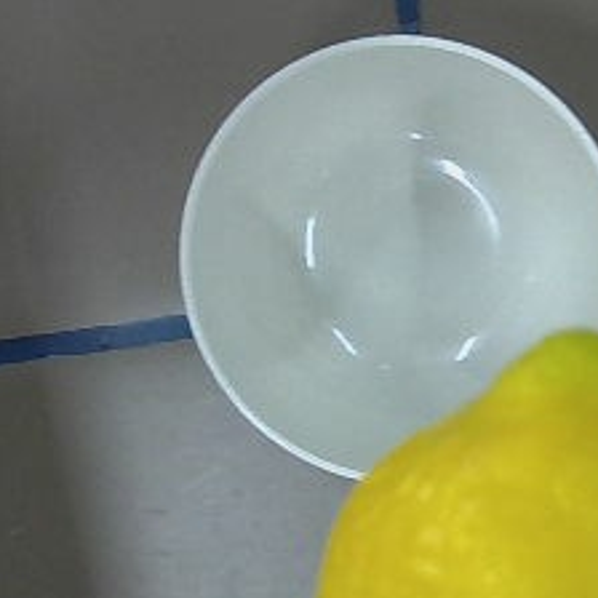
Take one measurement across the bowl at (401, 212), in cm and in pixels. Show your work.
Physical span ≈ 14.8 cm
Edges: (196, 341), (582, 128)
Span in the image = √((582 - 196)² + (341 - 128)²) = 441 px
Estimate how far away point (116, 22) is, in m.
0.48
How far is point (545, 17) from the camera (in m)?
0.47
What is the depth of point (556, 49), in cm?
46.9
